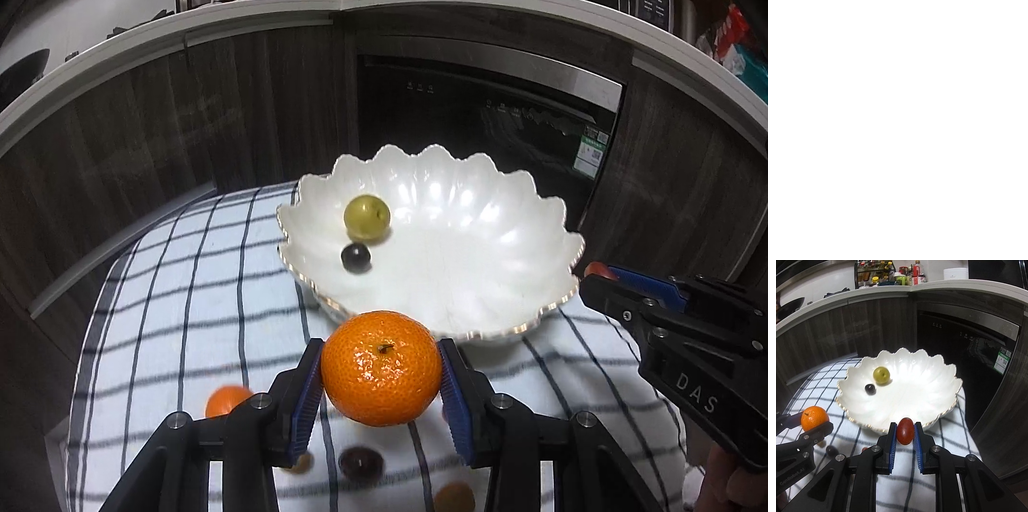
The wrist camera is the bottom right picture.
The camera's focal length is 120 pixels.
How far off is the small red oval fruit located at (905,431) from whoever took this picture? The small red oval fruit located at (905,431) has a depth from the camera of 10.9 cm.
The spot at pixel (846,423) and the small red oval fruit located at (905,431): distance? The straight-line distance between the spot at pixel (846,423) and the small red oval fruit located at (905,431) is 19.9 cm.
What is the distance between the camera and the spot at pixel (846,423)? The depth of the spot at pixel (846,423) is 25.0 cm.
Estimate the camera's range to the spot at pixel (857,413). The spot at pixel (857,413) has a depth from the camera of 23.7 cm.
